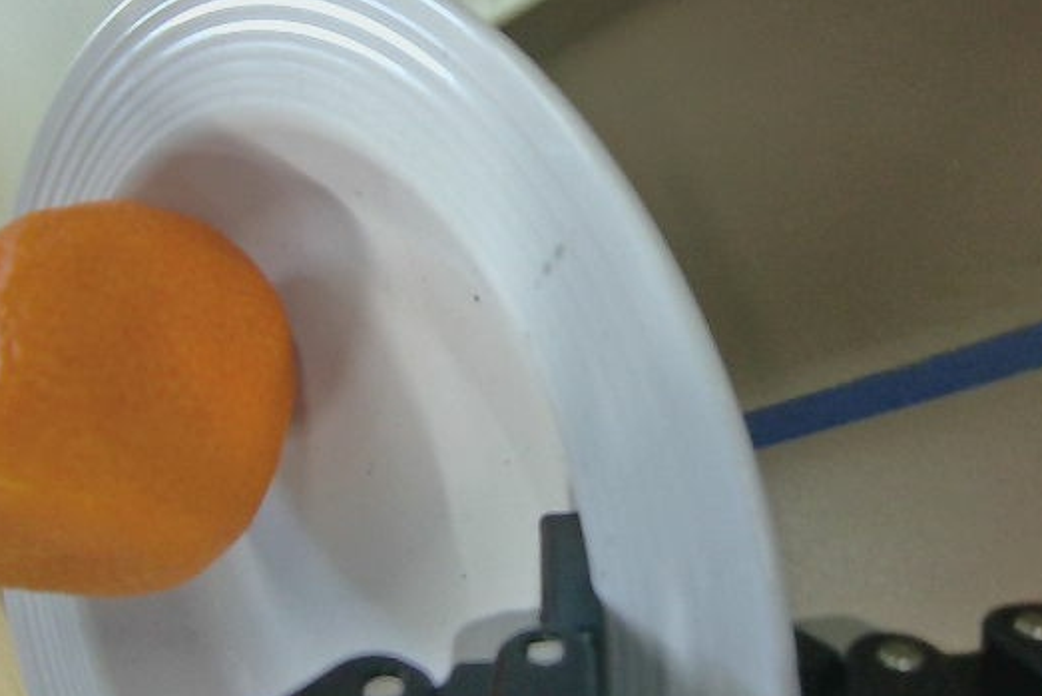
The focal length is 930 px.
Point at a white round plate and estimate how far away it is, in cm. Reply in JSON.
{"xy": [431, 274], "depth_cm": 18.2}
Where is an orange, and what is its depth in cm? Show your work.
Pixel: (94, 393)
Endpoints: (94, 204), (94, 593)
Span in the image = 593 - 204 = 389 px
Physical span ≈ 8.0 cm
Distance from the camera = focal length * physical span / span in the image = 930 * 8.0 / 389 = 19.1 cm
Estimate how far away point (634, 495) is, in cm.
13.1
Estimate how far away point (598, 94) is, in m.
0.24
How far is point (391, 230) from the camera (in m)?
0.18
